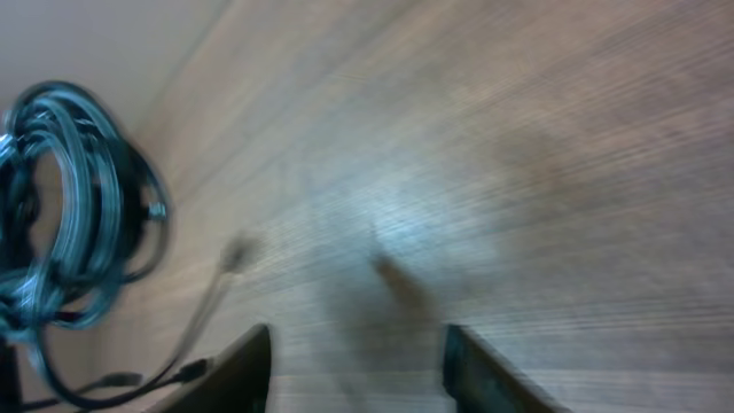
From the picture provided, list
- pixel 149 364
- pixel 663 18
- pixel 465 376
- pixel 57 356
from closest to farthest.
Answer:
pixel 465 376
pixel 663 18
pixel 149 364
pixel 57 356

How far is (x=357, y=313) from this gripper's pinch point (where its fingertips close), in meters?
0.154

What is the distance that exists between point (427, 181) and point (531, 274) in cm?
8.0

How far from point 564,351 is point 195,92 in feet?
1.808

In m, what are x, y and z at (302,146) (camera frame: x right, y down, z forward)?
(-0.053, -0.052, 0.323)

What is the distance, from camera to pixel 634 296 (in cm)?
14.5

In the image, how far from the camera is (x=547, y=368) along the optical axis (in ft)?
0.532

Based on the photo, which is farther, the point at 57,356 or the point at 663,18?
the point at 57,356

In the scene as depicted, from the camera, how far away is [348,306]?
25.2 centimetres

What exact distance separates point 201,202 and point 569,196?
409 millimetres

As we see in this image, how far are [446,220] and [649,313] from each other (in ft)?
0.325

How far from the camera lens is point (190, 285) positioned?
43.3cm

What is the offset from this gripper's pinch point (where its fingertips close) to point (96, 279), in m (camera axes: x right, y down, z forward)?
(-0.097, -0.008, 0.039)

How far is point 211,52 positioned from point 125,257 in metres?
0.470

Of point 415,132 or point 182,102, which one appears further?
point 182,102

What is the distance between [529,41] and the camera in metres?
0.195

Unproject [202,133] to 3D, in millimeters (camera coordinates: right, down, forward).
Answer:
(-213, -96, 491)

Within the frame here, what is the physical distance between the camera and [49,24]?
512 mm

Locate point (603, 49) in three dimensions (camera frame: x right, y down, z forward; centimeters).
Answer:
(11.0, -7.2, 16.9)

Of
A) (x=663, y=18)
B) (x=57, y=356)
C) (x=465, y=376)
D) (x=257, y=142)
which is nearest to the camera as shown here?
(x=465, y=376)

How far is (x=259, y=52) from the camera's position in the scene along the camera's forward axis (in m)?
0.416

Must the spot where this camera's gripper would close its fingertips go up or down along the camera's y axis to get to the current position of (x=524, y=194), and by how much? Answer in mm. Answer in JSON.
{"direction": "up", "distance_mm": 40}

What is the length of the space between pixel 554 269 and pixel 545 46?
0.367 feet

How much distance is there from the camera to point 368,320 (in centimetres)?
23.7

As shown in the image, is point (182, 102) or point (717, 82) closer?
point (717, 82)

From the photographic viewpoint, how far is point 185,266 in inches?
17.81

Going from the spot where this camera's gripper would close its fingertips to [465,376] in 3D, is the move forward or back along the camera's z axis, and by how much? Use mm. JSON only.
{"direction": "back", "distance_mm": 20}
